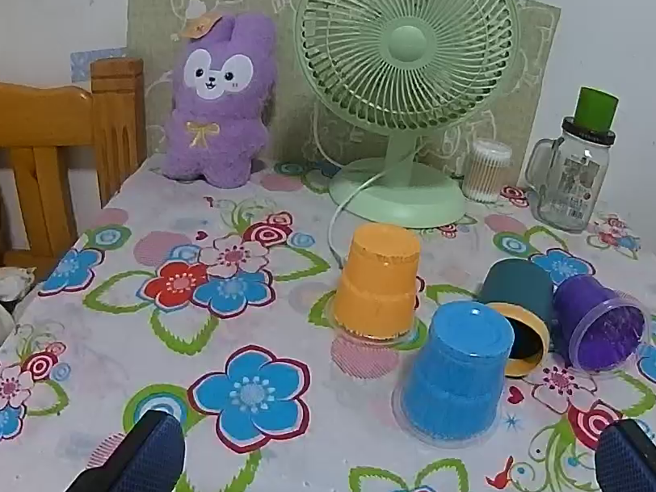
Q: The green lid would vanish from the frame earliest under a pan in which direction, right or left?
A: left
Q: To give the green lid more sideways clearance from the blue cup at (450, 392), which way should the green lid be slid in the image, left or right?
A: right
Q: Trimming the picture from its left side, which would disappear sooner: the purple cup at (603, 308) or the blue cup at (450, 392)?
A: the blue cup
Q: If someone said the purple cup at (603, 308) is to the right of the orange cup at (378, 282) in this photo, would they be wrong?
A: no
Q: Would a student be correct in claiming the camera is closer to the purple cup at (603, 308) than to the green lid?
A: yes
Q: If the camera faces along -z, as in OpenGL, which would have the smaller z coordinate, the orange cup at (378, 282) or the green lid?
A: the green lid
